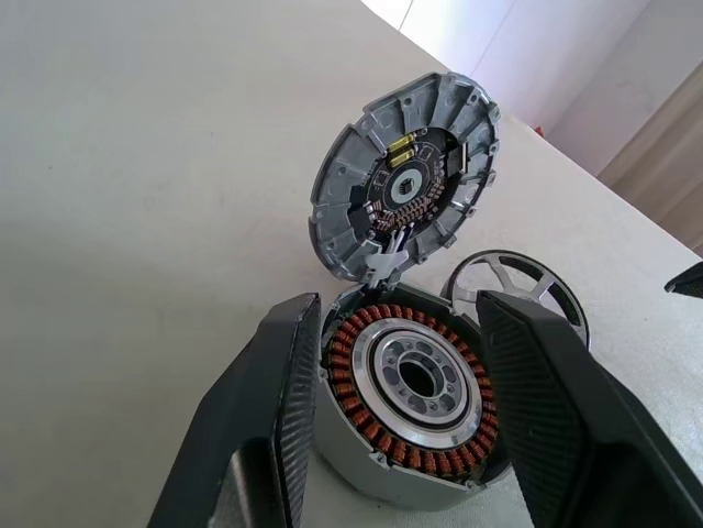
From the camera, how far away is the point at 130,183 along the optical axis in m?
0.22

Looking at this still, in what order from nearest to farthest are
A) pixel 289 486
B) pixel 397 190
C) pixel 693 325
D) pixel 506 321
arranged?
pixel 289 486
pixel 506 321
pixel 397 190
pixel 693 325

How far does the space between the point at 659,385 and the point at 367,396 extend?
0.808 feet

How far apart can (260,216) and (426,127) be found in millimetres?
118

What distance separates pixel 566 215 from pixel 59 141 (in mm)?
429

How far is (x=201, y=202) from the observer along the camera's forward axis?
227 mm

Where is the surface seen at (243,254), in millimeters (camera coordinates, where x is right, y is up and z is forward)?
(-53, 7, 214)

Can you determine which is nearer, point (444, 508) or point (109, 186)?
point (444, 508)

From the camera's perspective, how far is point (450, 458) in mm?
154

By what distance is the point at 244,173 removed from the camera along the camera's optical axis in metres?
0.26

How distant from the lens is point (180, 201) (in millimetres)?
221

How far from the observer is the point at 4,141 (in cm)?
20.2

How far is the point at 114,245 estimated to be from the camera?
0.19 metres

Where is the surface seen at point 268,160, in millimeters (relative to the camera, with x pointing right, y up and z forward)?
(-53, 70, 280)

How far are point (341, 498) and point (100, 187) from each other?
0.18m

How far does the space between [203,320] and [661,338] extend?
13.70 inches

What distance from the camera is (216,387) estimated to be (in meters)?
0.07

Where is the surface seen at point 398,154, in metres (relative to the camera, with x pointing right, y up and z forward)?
(0.018, 0.042, 0.158)

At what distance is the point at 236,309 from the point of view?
7.46 inches

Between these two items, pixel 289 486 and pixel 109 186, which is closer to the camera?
pixel 289 486

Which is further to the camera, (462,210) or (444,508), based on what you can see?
(462,210)

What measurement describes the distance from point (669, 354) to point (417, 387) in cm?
26.3

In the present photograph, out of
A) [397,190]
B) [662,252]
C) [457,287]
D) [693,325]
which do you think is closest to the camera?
[397,190]
